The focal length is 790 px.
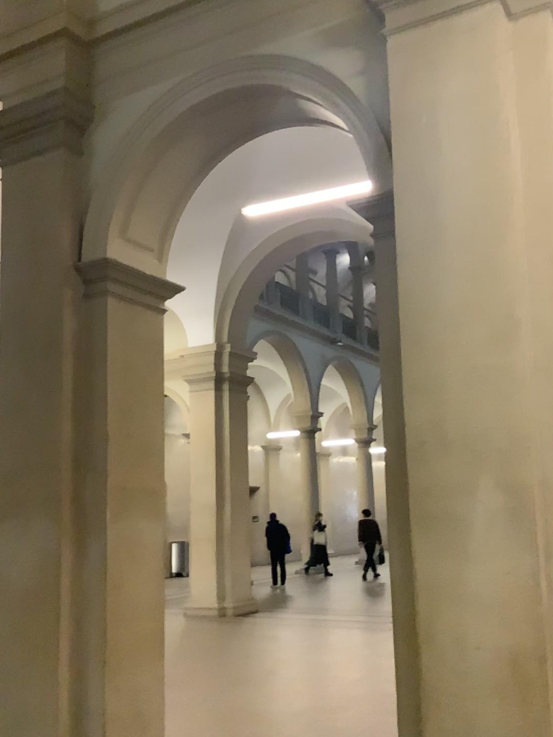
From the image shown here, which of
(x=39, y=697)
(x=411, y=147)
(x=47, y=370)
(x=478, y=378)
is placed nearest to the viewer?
(x=478, y=378)

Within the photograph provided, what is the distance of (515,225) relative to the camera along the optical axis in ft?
11.6

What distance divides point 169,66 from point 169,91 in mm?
257

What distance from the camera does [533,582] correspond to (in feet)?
10.4

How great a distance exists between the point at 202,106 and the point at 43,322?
5.26 feet

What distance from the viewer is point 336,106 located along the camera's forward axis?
4.20 metres

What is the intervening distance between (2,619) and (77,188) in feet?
8.65

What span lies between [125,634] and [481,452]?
2.45 m

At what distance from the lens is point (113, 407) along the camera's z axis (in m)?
4.84

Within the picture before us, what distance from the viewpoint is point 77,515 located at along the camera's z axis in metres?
4.61

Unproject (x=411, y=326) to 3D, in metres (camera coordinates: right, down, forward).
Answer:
(0.61, -0.19, 3.59)

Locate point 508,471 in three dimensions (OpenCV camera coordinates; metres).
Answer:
(0.96, 0.43, 3.27)

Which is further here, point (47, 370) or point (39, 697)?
point (47, 370)

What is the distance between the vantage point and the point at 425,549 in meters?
3.49

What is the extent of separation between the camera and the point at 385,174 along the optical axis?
377 centimetres

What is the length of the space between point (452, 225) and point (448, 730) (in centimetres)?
217

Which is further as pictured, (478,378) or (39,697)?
(39,697)

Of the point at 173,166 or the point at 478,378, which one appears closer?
the point at 478,378

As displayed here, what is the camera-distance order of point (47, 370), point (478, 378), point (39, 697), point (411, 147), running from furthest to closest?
point (47, 370)
point (39, 697)
point (411, 147)
point (478, 378)

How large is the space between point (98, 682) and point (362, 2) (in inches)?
154

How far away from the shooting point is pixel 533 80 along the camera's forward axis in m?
3.67

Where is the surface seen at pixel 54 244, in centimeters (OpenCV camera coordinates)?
(-136, -76, 489)

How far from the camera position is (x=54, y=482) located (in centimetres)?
466
